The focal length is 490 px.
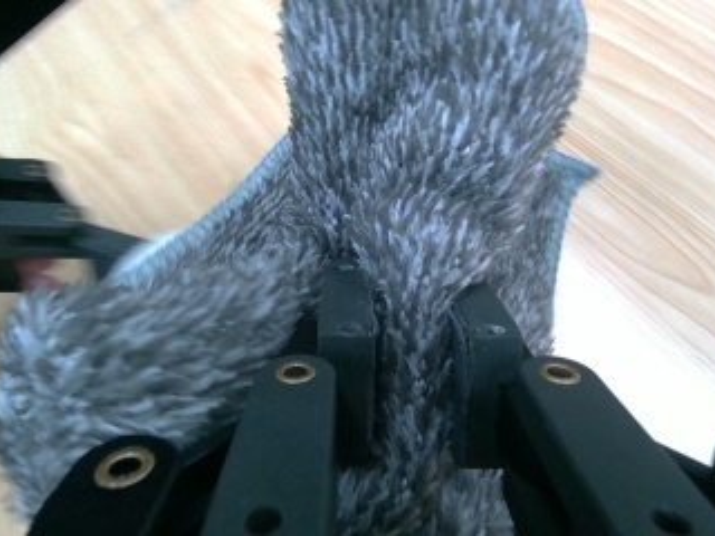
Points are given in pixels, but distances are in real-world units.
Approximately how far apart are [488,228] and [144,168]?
0.772 feet

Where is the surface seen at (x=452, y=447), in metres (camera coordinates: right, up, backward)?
(0.016, -0.031, -0.084)

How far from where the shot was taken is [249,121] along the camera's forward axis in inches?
10.40

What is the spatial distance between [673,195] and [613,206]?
2.3 cm

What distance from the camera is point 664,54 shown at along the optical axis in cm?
21.8

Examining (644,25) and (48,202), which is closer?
(48,202)

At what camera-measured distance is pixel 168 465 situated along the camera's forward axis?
0.057 m

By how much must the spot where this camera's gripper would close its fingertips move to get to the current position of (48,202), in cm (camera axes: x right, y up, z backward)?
(-11.8, 3.0, -5.8)

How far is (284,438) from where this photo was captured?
0.058 m

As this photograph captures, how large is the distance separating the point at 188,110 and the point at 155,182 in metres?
0.047

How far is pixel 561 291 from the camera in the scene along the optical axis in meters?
0.195

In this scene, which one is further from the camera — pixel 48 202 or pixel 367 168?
pixel 48 202

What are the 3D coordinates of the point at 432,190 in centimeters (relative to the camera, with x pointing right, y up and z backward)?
(1.4, 1.4, -9.0)

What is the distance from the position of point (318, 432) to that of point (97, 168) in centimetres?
27.7

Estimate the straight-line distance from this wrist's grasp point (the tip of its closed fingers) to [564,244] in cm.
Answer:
11.8

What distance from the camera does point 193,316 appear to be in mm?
95

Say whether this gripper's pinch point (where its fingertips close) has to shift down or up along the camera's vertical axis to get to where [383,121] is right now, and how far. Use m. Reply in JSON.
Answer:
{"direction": "up", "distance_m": 0.034}

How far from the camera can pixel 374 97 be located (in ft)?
0.291

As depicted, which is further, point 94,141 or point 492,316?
point 94,141

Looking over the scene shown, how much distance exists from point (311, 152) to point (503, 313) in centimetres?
4.7

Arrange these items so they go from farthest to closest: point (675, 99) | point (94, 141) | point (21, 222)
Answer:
point (94, 141) → point (675, 99) → point (21, 222)

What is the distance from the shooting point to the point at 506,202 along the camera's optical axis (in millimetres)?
92

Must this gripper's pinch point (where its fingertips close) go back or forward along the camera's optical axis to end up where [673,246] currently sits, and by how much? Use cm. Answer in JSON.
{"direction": "forward", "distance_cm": 7.8}

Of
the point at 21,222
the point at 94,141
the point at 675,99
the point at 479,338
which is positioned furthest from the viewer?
the point at 94,141

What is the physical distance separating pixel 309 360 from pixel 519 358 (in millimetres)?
33

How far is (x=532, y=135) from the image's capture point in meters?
0.090

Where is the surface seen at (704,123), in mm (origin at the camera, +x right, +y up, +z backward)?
(147, 61, -203)
